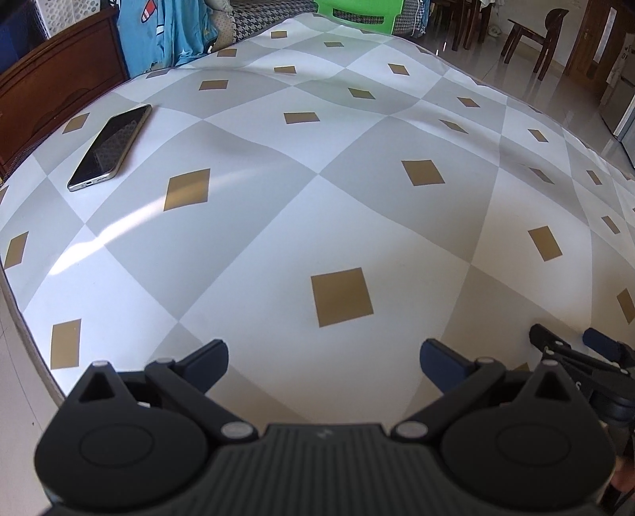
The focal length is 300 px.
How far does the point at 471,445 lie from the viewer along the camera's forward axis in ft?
0.165

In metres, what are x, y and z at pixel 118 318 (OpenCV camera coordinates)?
(-0.167, 0.036, 0.197)

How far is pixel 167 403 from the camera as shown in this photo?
74mm

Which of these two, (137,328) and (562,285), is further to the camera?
(562,285)

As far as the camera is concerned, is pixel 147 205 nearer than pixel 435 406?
No

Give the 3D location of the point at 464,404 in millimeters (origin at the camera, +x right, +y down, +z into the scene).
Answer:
(37, 35, 67)

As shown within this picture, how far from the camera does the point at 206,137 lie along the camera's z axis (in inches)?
11.57

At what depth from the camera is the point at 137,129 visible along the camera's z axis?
291mm

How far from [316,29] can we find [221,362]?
88.3 centimetres

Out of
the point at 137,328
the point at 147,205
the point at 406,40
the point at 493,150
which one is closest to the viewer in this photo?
the point at 137,328

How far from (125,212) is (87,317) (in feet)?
0.354

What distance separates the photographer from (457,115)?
0.470 metres

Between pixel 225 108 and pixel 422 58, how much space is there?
56.6 centimetres

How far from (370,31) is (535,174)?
631 millimetres

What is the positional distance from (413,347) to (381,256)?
8.4 centimetres

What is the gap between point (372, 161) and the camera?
1.026ft

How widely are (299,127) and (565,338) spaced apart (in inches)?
15.11

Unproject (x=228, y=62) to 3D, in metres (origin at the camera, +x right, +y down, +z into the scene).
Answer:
(-0.207, -0.460, 0.498)

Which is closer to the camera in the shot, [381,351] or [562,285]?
[381,351]

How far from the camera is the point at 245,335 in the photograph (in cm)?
20.7

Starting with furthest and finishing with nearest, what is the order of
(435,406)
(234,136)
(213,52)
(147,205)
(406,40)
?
(406,40) → (213,52) → (234,136) → (147,205) → (435,406)

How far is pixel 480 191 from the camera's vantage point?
0.311 metres

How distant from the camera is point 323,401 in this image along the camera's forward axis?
193mm
